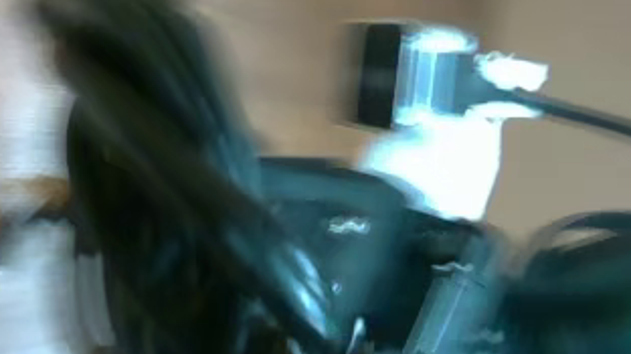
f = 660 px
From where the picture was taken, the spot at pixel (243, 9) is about 0.496 meters away.
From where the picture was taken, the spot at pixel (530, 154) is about 0.882 meters away.
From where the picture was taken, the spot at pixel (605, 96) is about 0.830 meters away.
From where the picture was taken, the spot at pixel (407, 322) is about 0.207 meters away.
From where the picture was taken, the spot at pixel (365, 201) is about 0.208 meters away.
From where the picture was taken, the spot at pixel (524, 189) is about 0.888 meters away.
